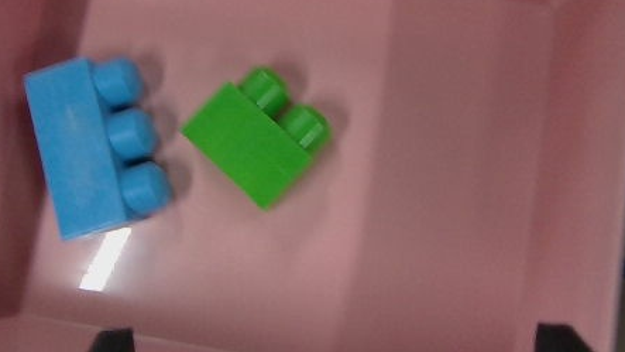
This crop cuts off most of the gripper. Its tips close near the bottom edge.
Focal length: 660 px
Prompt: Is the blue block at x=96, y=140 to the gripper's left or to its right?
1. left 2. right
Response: 1

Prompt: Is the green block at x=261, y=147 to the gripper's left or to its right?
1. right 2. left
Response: 2

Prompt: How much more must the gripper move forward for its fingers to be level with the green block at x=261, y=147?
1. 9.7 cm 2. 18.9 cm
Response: 2

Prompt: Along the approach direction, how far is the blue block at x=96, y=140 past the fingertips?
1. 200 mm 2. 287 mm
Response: 1

